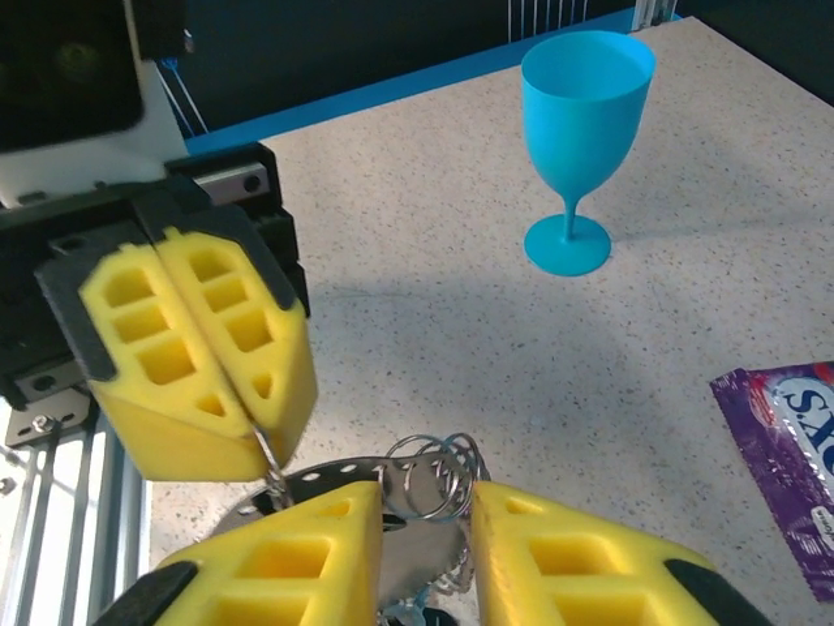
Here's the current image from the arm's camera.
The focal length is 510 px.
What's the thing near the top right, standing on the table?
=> It's a blue stemmed goblet.
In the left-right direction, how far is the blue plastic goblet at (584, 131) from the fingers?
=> right: 10.1 centimetres
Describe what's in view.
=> Yellow gripper fingers are over a speckled tabletop with a blue goblet, a purple packet, and a metal piece with coiled wire rings, with a second yellow-fingered gripper at left.
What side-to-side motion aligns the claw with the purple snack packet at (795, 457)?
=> right: 22.3 centimetres
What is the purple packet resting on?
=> the speckled tabletop
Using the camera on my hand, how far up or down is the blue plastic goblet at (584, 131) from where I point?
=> up: 3.7 centimetres
